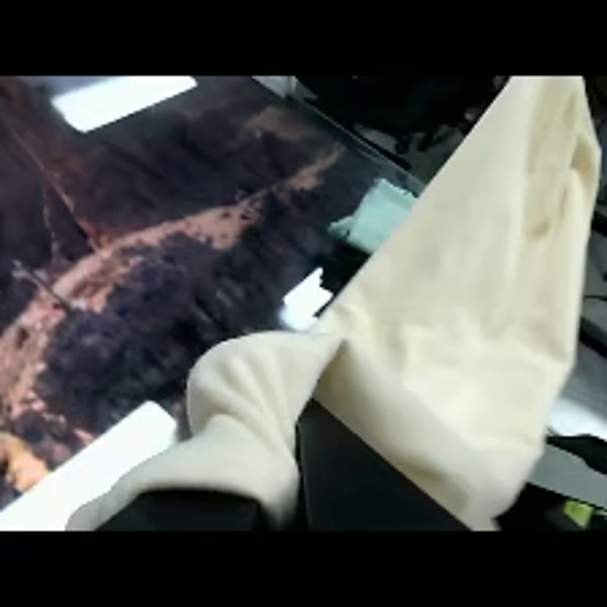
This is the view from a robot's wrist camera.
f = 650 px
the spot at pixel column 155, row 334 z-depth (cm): 80
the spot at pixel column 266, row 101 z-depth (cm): 119
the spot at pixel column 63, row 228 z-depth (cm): 84
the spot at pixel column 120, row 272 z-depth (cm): 83
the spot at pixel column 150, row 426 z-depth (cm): 71
